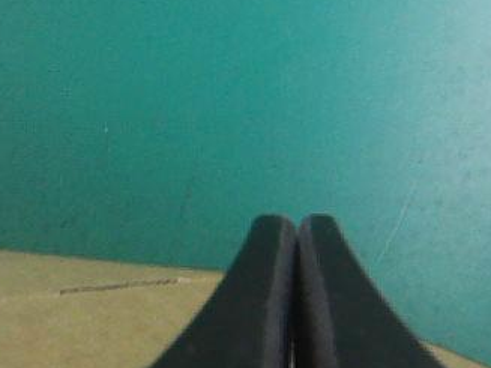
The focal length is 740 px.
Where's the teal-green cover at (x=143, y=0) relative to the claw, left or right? For the teal-green cover at (x=143, y=0), it's left.
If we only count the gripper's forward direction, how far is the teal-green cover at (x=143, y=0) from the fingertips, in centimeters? 21.8 centimeters more.
